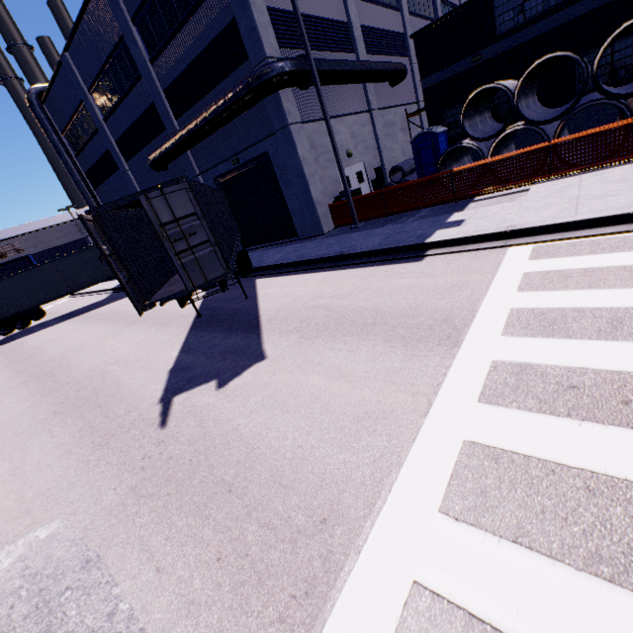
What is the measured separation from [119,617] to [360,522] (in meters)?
2.30

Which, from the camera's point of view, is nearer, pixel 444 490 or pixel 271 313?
pixel 444 490

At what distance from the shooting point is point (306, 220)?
16219mm

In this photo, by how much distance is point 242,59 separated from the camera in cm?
1400

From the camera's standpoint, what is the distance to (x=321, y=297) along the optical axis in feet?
27.8

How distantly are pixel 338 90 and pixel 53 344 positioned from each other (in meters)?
19.2

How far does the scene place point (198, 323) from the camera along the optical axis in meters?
10.1

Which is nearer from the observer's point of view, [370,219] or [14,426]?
[14,426]

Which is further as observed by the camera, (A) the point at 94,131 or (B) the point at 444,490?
(A) the point at 94,131

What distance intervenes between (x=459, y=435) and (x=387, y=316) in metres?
3.20

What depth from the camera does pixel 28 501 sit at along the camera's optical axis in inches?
189

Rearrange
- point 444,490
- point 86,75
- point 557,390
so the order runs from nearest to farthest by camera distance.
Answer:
1. point 444,490
2. point 557,390
3. point 86,75

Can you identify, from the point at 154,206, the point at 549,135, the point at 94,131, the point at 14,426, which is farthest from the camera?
the point at 94,131

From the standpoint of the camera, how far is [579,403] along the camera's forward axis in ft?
10.6

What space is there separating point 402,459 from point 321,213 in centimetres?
1420

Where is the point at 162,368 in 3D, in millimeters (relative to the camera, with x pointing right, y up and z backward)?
(-3760, -1270, -7738)

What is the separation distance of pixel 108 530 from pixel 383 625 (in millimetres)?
3370

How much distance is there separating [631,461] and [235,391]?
5.05m

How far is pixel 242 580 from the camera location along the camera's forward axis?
9.12 ft

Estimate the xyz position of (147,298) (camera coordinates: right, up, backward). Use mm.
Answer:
(-4169, 452, -7824)

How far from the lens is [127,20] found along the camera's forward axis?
16.4 metres

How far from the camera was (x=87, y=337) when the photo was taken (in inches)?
538

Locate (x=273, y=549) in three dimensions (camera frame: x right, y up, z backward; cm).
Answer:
(-40, -216, -293)
